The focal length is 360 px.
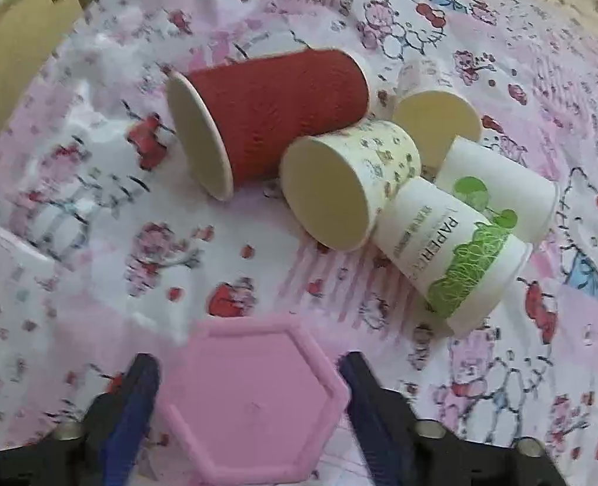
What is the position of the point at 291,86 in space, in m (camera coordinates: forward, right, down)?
(0.208, -0.002, -0.096)

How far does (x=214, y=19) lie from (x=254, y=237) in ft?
0.840

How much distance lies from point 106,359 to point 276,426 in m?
0.153

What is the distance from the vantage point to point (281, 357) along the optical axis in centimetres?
9.7

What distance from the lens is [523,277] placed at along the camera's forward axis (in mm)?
245

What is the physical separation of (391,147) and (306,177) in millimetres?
54

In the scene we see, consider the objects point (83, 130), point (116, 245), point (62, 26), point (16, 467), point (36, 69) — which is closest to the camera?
point (16, 467)

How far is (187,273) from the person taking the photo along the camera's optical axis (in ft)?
0.730

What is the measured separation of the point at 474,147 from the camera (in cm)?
21.8

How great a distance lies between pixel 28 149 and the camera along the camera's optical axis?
25.3 centimetres

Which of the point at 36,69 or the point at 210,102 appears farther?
the point at 36,69

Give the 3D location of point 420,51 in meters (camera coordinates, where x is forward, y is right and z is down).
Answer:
(0.336, 0.135, -0.204)

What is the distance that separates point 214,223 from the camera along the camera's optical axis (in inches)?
9.37

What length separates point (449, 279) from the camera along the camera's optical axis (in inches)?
7.22

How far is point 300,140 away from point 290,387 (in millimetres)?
144

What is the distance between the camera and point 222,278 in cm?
22.2

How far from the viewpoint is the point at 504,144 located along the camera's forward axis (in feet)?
0.948

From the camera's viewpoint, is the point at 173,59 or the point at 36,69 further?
the point at 36,69

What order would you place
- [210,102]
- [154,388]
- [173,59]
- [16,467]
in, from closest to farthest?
[16,467] → [154,388] → [210,102] → [173,59]

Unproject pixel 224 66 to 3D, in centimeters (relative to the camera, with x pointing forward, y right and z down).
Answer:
(19.9, -4.2, -10.8)

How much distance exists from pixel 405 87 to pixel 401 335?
0.564 feet

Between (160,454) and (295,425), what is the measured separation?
0.137m
